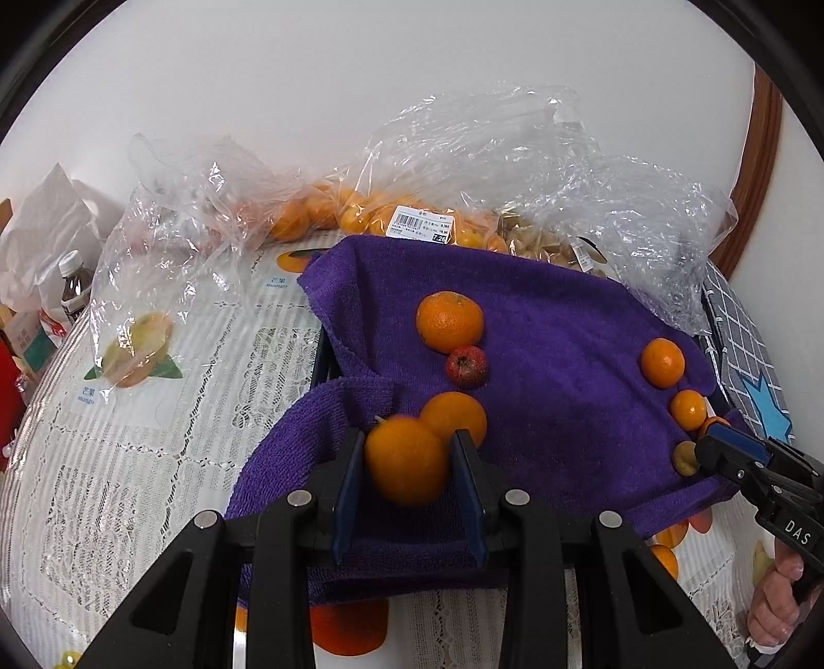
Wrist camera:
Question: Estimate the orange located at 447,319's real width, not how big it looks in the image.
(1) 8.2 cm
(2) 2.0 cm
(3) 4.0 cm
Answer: (3)

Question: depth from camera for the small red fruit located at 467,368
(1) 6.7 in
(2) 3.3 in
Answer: (1)

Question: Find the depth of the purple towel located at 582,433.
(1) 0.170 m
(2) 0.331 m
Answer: (1)

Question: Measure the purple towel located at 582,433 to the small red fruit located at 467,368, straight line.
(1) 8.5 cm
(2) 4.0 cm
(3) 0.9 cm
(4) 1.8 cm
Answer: (1)

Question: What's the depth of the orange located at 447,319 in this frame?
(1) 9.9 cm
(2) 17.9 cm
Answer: (2)

